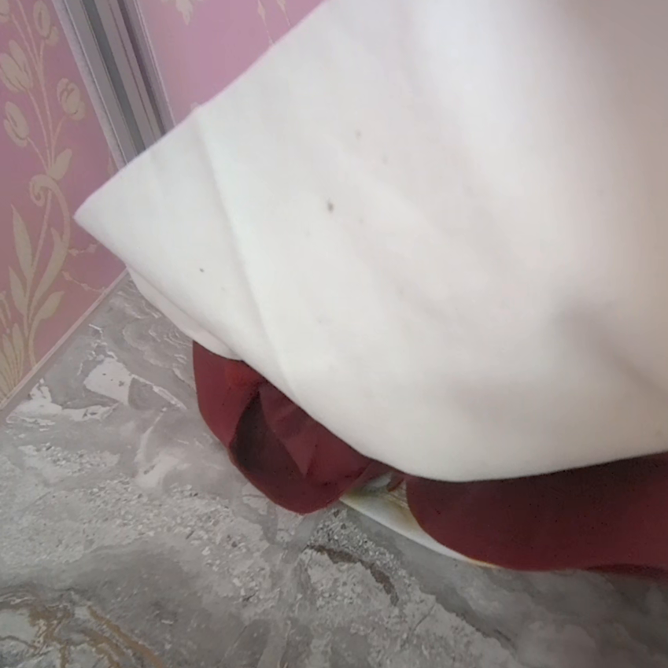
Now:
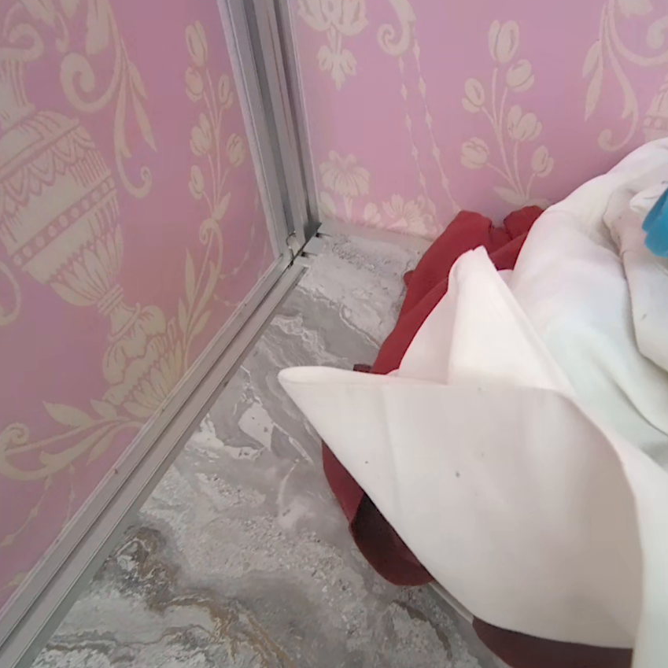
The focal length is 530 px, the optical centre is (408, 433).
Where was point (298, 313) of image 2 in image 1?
hidden
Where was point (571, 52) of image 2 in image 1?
out of view
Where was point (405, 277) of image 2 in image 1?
hidden
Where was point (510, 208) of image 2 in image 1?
hidden
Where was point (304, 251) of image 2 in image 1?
hidden
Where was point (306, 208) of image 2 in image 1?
hidden
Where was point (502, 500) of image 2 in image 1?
[404, 206]
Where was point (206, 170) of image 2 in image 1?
[29, 112]
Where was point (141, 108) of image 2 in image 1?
out of view
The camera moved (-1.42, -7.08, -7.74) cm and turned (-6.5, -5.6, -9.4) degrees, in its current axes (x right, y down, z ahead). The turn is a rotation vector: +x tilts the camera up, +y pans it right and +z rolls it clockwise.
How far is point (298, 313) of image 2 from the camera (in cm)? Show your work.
Same point in image 1: hidden, so can't triangulate
Depth by eye ~ 40.9 cm
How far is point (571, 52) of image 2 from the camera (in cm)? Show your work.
Same point in image 1: out of view, so can't triangulate
Depth by eye ~ 35.2 cm
